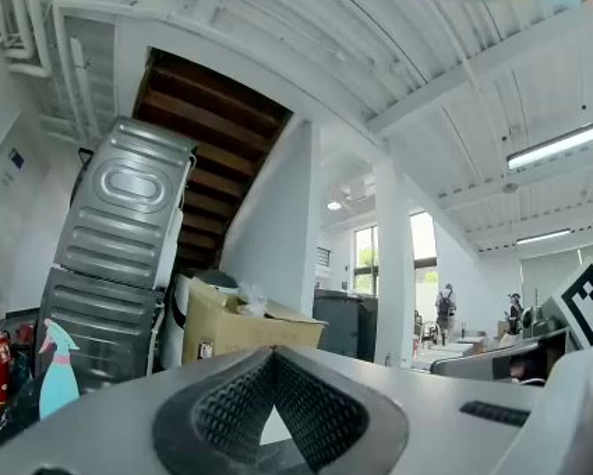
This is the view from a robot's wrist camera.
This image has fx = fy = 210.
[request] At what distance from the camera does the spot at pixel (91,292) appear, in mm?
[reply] ~613 mm
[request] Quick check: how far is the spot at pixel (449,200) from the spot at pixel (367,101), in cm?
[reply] ~223.2 cm
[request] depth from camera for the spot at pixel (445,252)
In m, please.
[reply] ~4.484 m
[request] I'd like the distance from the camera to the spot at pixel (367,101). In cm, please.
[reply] ~172.1 cm
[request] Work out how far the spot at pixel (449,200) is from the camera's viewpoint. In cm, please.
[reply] ~297.3 cm
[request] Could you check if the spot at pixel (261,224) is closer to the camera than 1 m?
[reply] no
